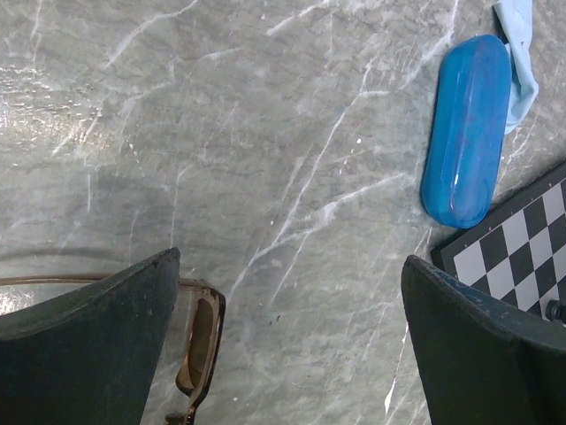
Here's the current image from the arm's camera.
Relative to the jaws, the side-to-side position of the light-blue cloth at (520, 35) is 21.0 centimeters right.
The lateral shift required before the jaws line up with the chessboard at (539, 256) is 25.1 centimeters right.
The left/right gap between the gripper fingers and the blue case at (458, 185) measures 12.9 centimeters right.
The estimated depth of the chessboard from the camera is 39.9 centimeters.
